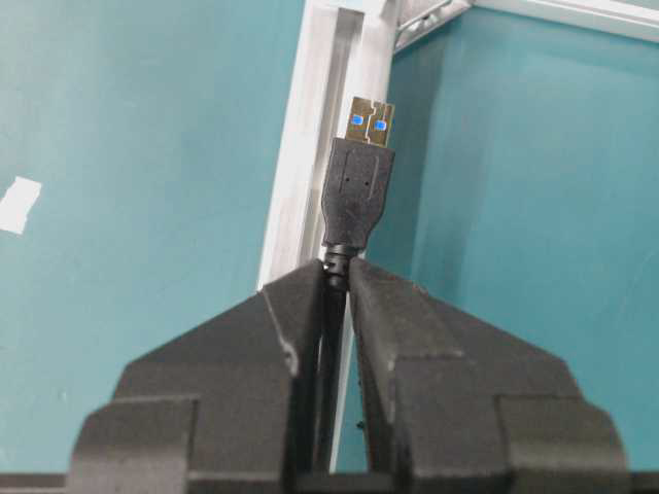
measured depth of point column 515, row 368 ... 3.3 in
point column 139, row 79 depth ... 8.7 in
lens-to-point column 276, row 217 distance ... 8.1 in
point column 42, row 342 z-depth ... 7.9 in
depth separation point column 284, row 334 to point column 228, row 130 ... 4.9 in
point column 211, row 171 distance from lens ... 8.5 in
dist point column 228, row 130 to point column 284, row 334 ... 5.4 in
true distance point column 276, row 217 to point column 42, row 342 ... 3.1 in
